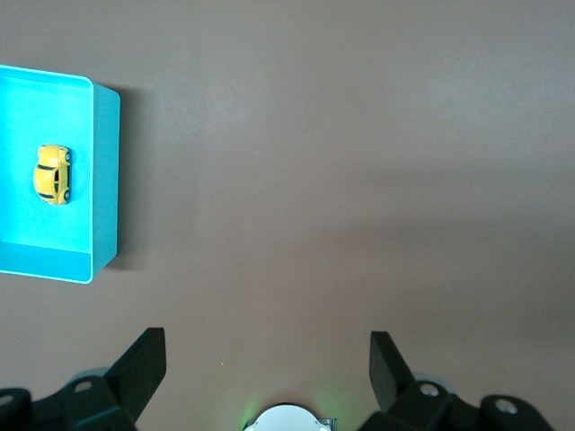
the on-screen vertical direction for getting the yellow beetle car @ (52, 168) to the teal bin @ (66, 241) is down
For horizontal centring in the image, the teal bin @ (66, 241) has to move to the right.
